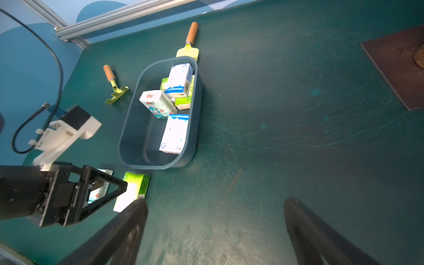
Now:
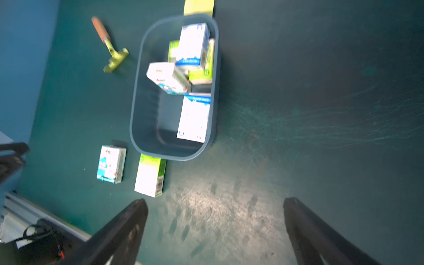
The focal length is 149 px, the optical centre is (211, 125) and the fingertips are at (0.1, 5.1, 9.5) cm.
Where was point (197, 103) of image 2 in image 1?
[178, 120]
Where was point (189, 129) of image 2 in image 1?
[170, 141]
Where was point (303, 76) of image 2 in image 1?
[266, 98]
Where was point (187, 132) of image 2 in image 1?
[168, 143]
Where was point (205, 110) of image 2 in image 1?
[184, 125]
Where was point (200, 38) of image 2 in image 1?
[184, 73]
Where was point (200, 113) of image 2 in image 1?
[180, 127]
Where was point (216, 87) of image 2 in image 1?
[196, 107]
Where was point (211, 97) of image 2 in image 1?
[189, 114]
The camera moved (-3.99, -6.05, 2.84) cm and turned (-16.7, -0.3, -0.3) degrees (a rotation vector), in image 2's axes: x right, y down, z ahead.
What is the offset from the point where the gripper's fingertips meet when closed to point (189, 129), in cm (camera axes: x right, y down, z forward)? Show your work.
In image 1: (170, 141)
Lens distortion: small
Corrected for the turn = (170, 141) rotated by (16.7, 0.3, 0.3) degrees = (170, 97)
Shift in y = 97 - 129 = -32 px
Pixels from centre = 97 - 125 = -28 px
Depth = (focal length * move down - pixels from centre * move ahead) / shift = (149 * (-6.05) - (-28) * 2.84) / (-32) = (-901.45 - (-79.52)) / (-32) = -821.93 / (-32) = 25.7 cm
Right of the camera = (x - centre x) * depth / focal length = (189 - 211) * 25.7 / 149 = -3.8 cm
Down from the camera = (y - centre y) * depth / focal length = (129 - 125) * 25.7 / 149 = 0.7 cm
Offset = (right, down, depth) - fingertips = (-3.8, 0.7, 25.7) - (0.1, 5.1, 9.5) = (-3.9, -4.4, 16.2) cm
Would the fingertips close on that exact spot? no
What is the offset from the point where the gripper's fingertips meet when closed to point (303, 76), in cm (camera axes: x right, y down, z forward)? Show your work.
In image 1: (266, 98)
Lens distortion: small
Corrected for the turn = (266, 98) rotated by (16.7, 0.3, 0.3) degrees = (273, 49)
Shift in x = 273 - 303 = -30 px
Pixels from centre = 273 - 211 = 62 px
Depth = (focal length * move right - pixels from centre * move ahead) / shift = (149 * (-3.99) - 62 * 2.84) / (-30) = (-594.51 - 176.08) / (-30) = -770.59 / (-30) = 25.7 cm
Right of the camera ≈ 15.8 cm
Down from the camera ≈ -7.9 cm
Offset = (right, down, depth) - fingertips = (15.8, -7.9, 25.7) - (0.1, 5.1, 9.5) = (15.7, -13.0, 16.2) cm
Would the fingertips close on that exact spot? no
